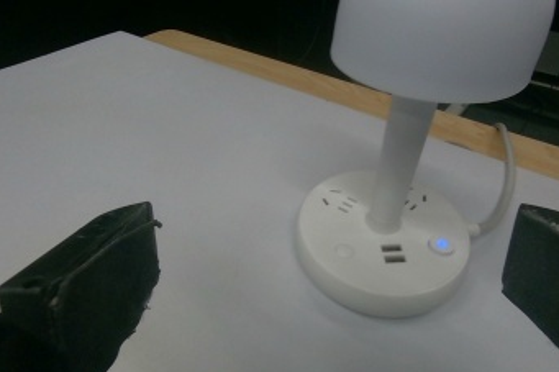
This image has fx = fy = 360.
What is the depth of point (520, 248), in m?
0.082
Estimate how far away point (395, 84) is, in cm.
14.0
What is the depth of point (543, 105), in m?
1.614
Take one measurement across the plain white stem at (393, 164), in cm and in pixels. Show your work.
True size ~ 2.0 cm
Opposite edges: (381, 162), (416, 170)
Apparent size = sqrt((416 - 381)**2 + (170 - 162)**2) = 36 px
